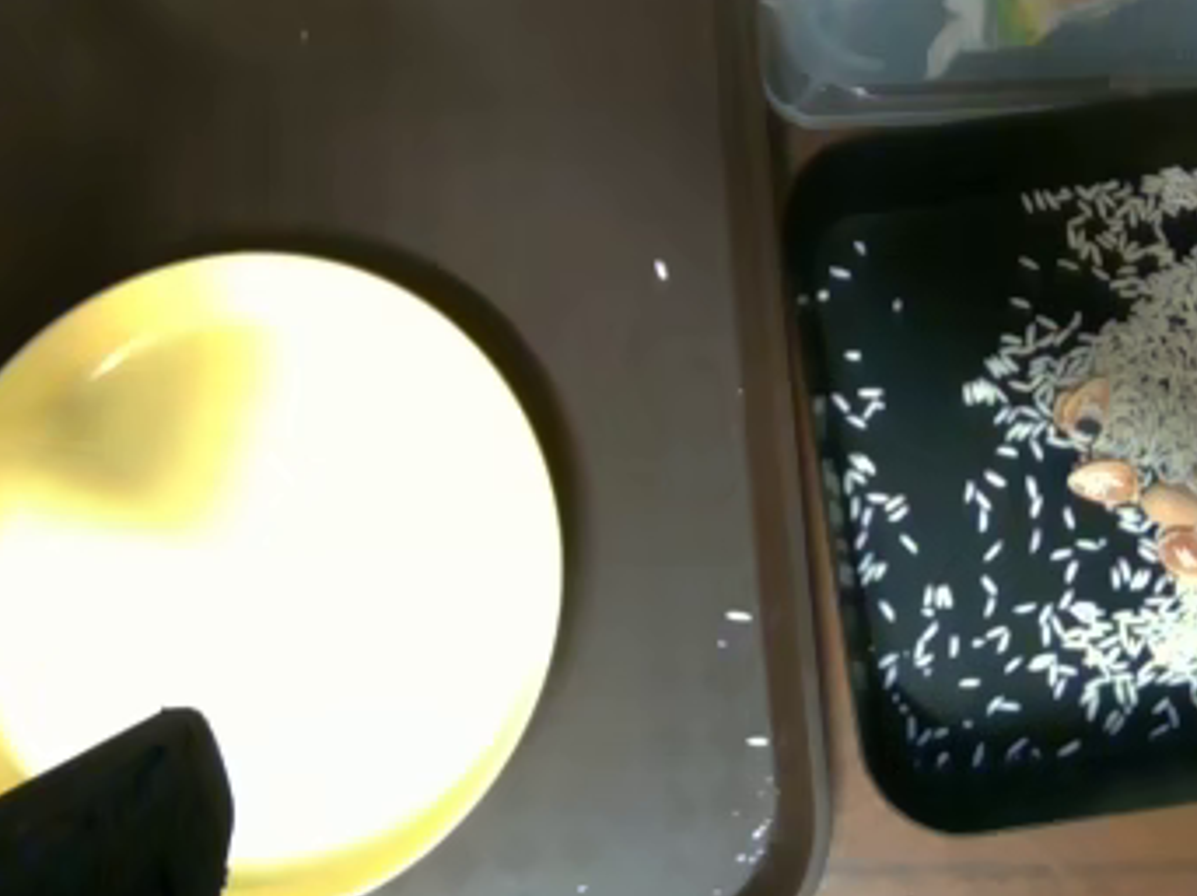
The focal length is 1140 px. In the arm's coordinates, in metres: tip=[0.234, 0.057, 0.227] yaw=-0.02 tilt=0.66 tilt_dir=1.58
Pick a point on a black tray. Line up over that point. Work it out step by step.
Black tray: at (908, 190)
Going straight down, the gripper lands at: (785, 699)
Gap right in the picture ~ 0.037 m
Gap up in the picture ~ 0.150 m
Picture right, in the arm's axes = (cos(yaw), sin(yaw)) = (cos(-0.02), sin(-0.02)) = (1.000, -0.020)
Picture up, in the arm's axes = (-sin(yaw), cos(yaw)) = (0.020, 1.000)
Move = gap right * picture right + gap up * picture up = 0.037 * (1.000, -0.020) + 0.150 * (0.020, 1.000) = (0.040, 0.149) m
Goal = tip + move = (0.234, 0.057) + (0.040, 0.149) = (0.274, 0.206) m
Length of the move = sqrt(0.040**2 + 0.149**2) = 0.154 m
Already lined up (within 0.02 m)? 0.154 >= 0.02, so no
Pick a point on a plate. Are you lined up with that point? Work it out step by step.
Plate: at (239, 533)
Going straight down, the gripper lands at: (785, 699)
Gap right in the picture ~ -0.161 m
Gap up in the picture ~ 0.046 m
Picture right, in the arm's axes = (cos(yaw), sin(yaw)) = (cos(-0.02), sin(-0.02)) = (1.000, -0.020)
Picture up, in the arm's axes = (-sin(yaw), cos(yaw)) = (0.020, 1.000)
Move = gap right * picture right + gap up * picture up = -0.161 * (1.000, -0.020) + 0.046 * (0.020, 1.000) = (-0.160, 0.049) m
Goal = tip + move = (0.234, 0.057) + (-0.160, 0.049) = (0.074, 0.106) m
Length of the move = sqrt((-0.160)**2 + 0.049**2) = 0.167 m
Lined up (within 0.02 m)? 0.167 >= 0.02, so no
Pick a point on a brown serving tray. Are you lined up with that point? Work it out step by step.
Brown serving tray: at (302, 8)
Going straight down, the gripper lands at: (785, 699)
Gap right in the picture ~ -0.157 m
Gap up in the picture ~ 0.215 m
Picture right, in the arm's axes = (cos(yaw), sin(yaw)) = (cos(-0.02), sin(-0.02)) = (1.000, -0.020)
Picture up, in the arm's axes = (-sin(yaw), cos(yaw)) = (0.020, 1.000)
Move = gap right * picture right + gap up * picture up = -0.157 * (1.000, -0.020) + 0.215 * (0.020, 1.000) = (-0.153, 0.218) m
Goal = tip + move = (0.234, 0.057) + (-0.153, 0.218) = (0.081, 0.275) m
Length of the move = sqrt((-0.153)**2 + 0.218**2) = 0.266 m
Lined up (within 0.02 m)? 0.266 >= 0.02, so no
